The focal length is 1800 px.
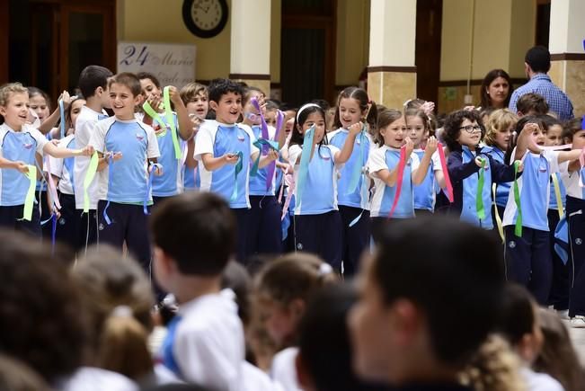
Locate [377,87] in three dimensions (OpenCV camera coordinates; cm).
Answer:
(94, -118, 1974)

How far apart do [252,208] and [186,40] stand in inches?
561

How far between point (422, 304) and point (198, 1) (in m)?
25.1

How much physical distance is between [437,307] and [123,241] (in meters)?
10.1

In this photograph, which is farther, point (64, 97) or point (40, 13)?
point (40, 13)

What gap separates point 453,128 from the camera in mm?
13292

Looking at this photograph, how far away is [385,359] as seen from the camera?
2.97 metres

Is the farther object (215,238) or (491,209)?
(491,209)

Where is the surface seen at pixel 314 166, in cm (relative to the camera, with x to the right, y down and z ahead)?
(17, -22, 1363)

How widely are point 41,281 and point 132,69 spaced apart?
78.4ft

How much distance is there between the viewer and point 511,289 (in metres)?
5.04

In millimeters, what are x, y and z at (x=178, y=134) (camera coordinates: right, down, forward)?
(-879, -471, 13847)

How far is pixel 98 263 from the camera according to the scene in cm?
477

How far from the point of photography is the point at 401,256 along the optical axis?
9.61 feet

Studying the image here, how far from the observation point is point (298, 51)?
29.6m

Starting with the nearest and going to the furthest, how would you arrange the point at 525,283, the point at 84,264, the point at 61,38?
the point at 84,264 → the point at 525,283 → the point at 61,38

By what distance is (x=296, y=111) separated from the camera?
1674 cm

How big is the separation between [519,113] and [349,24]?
49.0 ft

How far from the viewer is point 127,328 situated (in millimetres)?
4278

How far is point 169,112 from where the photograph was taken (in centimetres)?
1342

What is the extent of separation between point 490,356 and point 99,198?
9.25 m

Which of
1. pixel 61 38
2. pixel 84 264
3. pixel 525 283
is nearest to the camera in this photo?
pixel 84 264

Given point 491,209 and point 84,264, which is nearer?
point 84,264
